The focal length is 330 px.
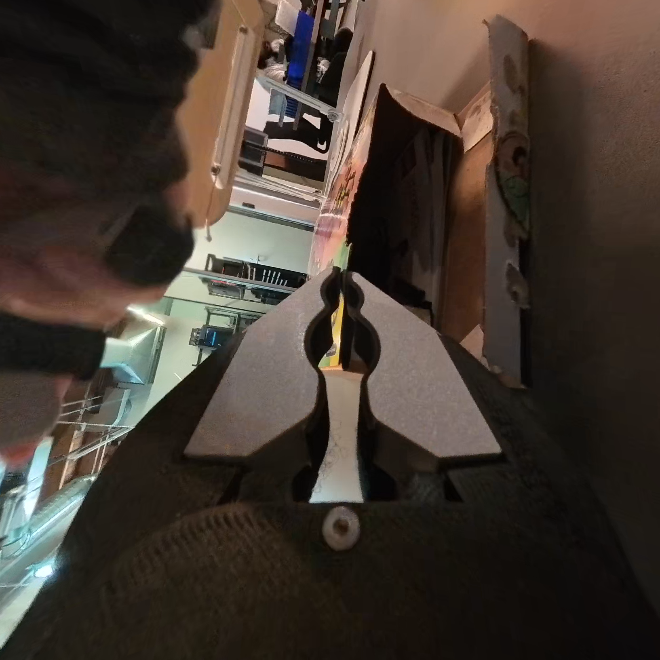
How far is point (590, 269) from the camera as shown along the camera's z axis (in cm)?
8.4

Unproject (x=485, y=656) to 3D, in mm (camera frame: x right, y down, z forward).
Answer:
(19, 39, 41)

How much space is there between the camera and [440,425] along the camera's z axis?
0.071 metres

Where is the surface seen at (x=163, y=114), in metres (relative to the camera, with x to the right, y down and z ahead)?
(-0.049, -0.065, 0.096)

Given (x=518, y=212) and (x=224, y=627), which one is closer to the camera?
(x=224, y=627)

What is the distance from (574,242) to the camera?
3.52 inches

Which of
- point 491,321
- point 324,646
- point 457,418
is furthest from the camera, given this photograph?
point 491,321

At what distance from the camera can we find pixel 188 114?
437 mm

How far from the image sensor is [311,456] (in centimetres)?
7.5

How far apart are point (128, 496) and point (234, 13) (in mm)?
596

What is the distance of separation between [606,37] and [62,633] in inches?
6.96

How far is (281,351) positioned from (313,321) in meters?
0.016

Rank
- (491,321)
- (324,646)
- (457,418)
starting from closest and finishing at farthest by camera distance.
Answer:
(324,646) → (457,418) → (491,321)

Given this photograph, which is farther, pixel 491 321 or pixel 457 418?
pixel 491 321

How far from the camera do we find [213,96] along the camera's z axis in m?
0.433

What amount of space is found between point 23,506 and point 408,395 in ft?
16.685

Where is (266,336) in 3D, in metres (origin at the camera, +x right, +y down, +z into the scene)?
(-0.018, 0.001, 0.097)

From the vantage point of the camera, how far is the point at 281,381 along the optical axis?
0.082 m

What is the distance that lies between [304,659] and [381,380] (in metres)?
0.051

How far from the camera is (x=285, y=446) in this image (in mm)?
69

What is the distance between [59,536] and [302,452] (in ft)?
22.500

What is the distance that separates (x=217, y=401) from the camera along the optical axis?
0.078m
